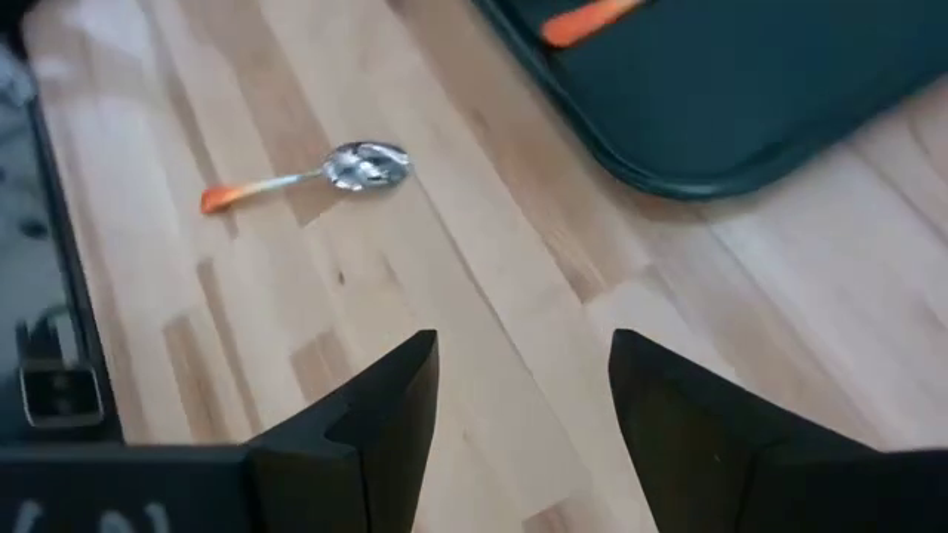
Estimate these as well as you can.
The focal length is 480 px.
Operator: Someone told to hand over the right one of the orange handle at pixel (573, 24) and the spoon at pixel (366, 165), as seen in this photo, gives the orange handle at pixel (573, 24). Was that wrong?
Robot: No.
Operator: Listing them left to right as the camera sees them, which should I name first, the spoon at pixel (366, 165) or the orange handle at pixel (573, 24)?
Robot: The spoon.
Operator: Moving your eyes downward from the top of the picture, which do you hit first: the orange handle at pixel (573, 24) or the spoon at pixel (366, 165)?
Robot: The orange handle.
